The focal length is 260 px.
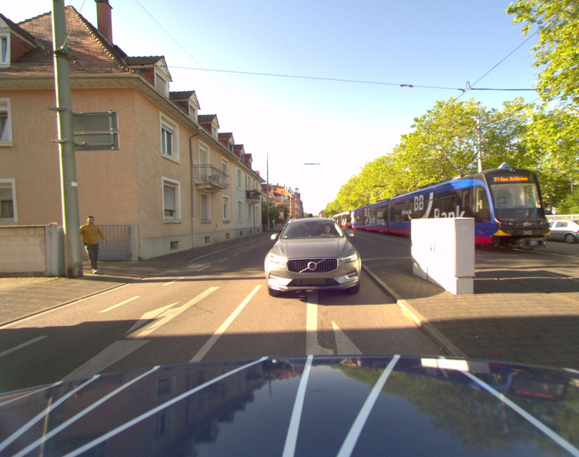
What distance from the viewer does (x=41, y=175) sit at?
37.6 ft

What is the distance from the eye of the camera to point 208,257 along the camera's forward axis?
1313 cm

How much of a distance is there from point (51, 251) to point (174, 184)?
696 centimetres

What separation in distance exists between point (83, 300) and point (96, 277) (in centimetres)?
250

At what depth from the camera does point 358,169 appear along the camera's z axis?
247ft

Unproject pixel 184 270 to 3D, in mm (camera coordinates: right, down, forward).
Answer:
(-3957, 1599, 10250)

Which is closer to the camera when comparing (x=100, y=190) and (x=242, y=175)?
(x=100, y=190)

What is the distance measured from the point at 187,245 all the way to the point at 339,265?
12.5 metres

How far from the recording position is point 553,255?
29.0 feet

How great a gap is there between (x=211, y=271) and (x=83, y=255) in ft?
12.2

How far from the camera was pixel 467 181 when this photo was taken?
406 inches

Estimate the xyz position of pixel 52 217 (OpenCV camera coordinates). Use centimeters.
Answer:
(-976, -46, 1153)

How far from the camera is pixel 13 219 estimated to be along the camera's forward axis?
11.8 metres

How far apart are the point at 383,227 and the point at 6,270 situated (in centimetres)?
2298

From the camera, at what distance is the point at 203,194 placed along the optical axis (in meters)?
18.0

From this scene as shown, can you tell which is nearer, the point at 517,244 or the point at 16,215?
the point at 517,244

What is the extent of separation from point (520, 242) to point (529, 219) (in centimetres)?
203

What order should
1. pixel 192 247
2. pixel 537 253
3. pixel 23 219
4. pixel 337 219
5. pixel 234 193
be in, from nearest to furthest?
1. pixel 537 253
2. pixel 23 219
3. pixel 192 247
4. pixel 234 193
5. pixel 337 219

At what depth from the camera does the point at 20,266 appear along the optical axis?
7883mm

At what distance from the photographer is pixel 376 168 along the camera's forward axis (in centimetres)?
4469

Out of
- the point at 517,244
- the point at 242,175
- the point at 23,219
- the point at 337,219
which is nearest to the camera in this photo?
the point at 517,244

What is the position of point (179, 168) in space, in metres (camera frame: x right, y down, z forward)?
(-5.93, -3.28, 14.54)

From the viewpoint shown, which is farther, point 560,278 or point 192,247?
point 192,247
